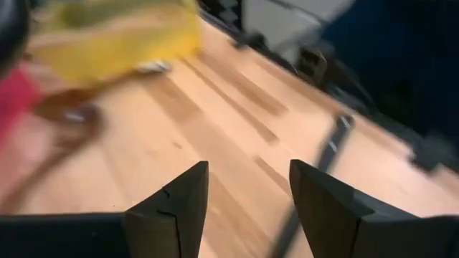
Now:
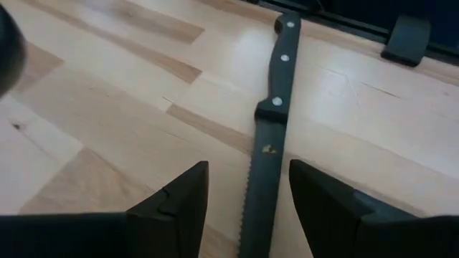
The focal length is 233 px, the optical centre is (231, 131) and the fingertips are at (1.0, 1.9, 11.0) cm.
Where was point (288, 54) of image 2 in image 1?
[337, 144]
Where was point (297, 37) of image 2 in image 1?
[348, 130]
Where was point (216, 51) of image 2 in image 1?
[292, 127]
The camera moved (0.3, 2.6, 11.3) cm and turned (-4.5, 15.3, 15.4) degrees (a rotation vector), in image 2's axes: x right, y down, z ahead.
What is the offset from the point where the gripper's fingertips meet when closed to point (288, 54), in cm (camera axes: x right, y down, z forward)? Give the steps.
In image 1: (337, 144)
Lens distortion: small
Without the rotation = (337, 144) rotated by (4.5, -15.3, -15.4) degrees = (267, 107)
Shift in y = 107 - 54 = 53 px
Pixels from centre = 107 - 131 = -24 px
Depth = (focal length * move down - pixels from centre * move ahead) / shift = (233 * 2.6 - (-24) * 11.3) / 53 = (605.8 - (-271.2)) / 53 = 877 / 53 = 16.5 cm
Right of the camera = (x - centre x) * depth / focal length = (288 - 231) * 16.5 / 233 = 4.0 cm
Down from the camera = (y - centre y) * depth / focal length = (54 - 131) * 16.5 / 233 = -5.5 cm
Offset = (right, down, depth) - fingertips = (4.0, -5.5, 16.5) - (1.0, 1.9, 11.0) = (3.0, -7.4, 5.5) cm
Would closing now pinch that exact spot? no
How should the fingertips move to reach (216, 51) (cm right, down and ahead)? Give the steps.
In image 1: (292, 127)
Lens distortion: small
Without the rotation = (292, 127) rotated by (4.5, -15.3, -15.4) degrees = (224, 102)
Shift in y = 102 - 51 = 51 px
Pixels from centre = 102 - 131 = -29 px
Depth = (focal length * move down - pixels from centre * move ahead) / shift = (233 * 2.6 - (-29) * 11.3) / 51 = (605.8 - (-327.7)) / 51 = 933.5 / 51 = 18.3 cm
Right of the camera = (x - centre x) * depth / focal length = (216 - 231) * 18.3 / 233 = -1.2 cm
Down from the camera = (y - centre y) * depth / focal length = (51 - 131) * 18.3 / 233 = -6.3 cm
Offset = (right, down, depth) - fingertips = (-1.2, -6.3, 18.3) - (1.0, 1.9, 11.0) = (-2.2, -8.2, 7.3) cm
Would closing now pinch that exact spot? no
